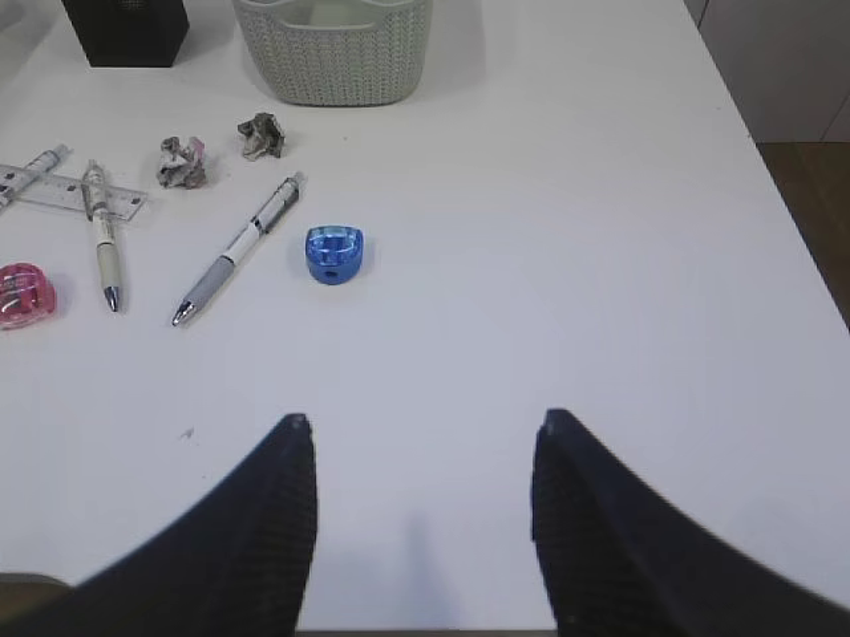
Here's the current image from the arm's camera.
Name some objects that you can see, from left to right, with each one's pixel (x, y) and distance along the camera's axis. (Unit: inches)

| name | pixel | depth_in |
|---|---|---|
| red plastic container | [27, 295] | 15.7 |
| clear plastic ruler | [45, 189] | 18.5 |
| silver pen | [47, 161] | 19.2 |
| silver pen | [94, 194] | 18.1 |
| black box | [149, 33] | 21.7 |
| silver pen | [287, 194] | 18.3 |
| gray plastic basket | [308, 52] | 19.3 |
| blue plastic container | [334, 252] | 16.5 |

